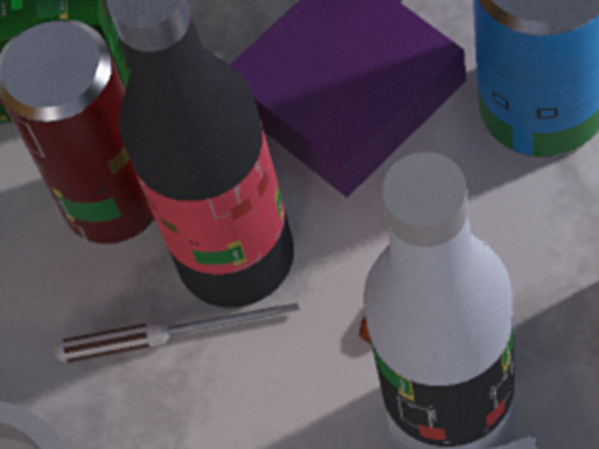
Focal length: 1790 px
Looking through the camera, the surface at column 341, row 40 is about ninety-one centimetres away.
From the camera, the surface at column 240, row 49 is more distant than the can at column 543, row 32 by sixteen centimetres.
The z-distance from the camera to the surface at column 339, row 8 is ninety-one centimetres.
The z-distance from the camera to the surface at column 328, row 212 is ninety centimetres.
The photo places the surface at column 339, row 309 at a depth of eighty-seven centimetres.
